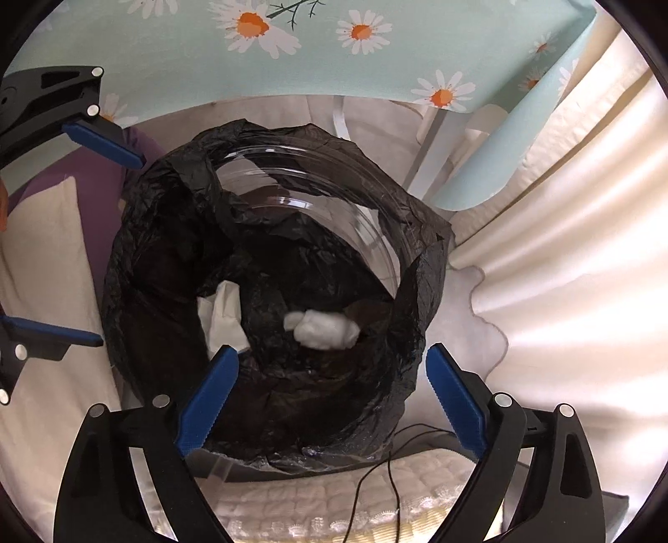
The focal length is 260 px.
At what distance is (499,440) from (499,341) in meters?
0.80

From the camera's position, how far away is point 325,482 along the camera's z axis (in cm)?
36.6

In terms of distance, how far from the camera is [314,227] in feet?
0.97

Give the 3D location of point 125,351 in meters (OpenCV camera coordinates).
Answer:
(-0.144, 0.052, 0.135)

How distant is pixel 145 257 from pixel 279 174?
0.14 metres

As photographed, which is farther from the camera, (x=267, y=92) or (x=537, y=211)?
(x=537, y=211)

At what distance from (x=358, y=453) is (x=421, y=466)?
35.8 cm

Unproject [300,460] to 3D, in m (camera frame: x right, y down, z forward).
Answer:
(-0.016, 0.107, 0.124)

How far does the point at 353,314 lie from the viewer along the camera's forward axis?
285 mm

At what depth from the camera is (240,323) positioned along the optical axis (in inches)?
10.68

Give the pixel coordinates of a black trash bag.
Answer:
(166, 250)

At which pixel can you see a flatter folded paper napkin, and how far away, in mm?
[223, 321], 264 mm

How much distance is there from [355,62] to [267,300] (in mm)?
270

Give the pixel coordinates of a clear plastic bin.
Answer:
(317, 166)

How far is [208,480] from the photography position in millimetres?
355

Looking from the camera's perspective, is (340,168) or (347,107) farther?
(347,107)

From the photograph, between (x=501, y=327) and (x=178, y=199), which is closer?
(x=178, y=199)

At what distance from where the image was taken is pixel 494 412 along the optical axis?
0.201 feet

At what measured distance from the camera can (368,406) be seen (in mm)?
146

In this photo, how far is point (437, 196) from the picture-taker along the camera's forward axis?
30.1 cm

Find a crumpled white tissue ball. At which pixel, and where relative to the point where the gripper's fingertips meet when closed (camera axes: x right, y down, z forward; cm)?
(323, 329), offset (-0.6, 2.2, 16.5)
